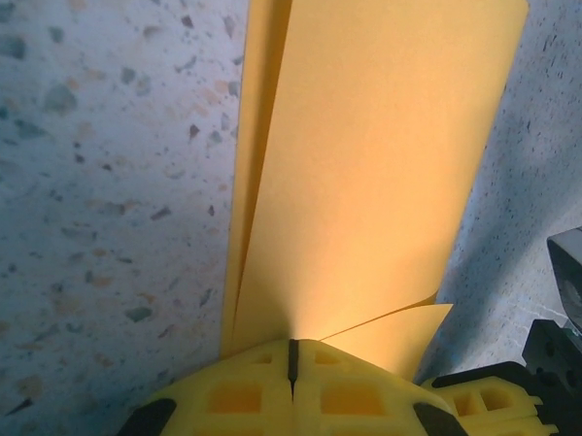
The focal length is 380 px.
Weighing the point at (x=338, y=325) against the point at (x=146, y=244) for camera distance, the nearer is the point at (x=146, y=244).
For the point at (x=18, y=226) versus the point at (x=274, y=104), the deeper object is the point at (x=274, y=104).
Along the camera's viewing axis, the point at (x=144, y=310) is 2.5 inches out.
In this image, the depth of the point at (x=319, y=292) is roughly 3.7 inches.
Seen from the camera, the point at (x=290, y=184) lies at a depth of 3.0 inches.
The distance separating the point at (x=338, y=325) and the point at (x=144, y=310) is roughly 2.3 inches.
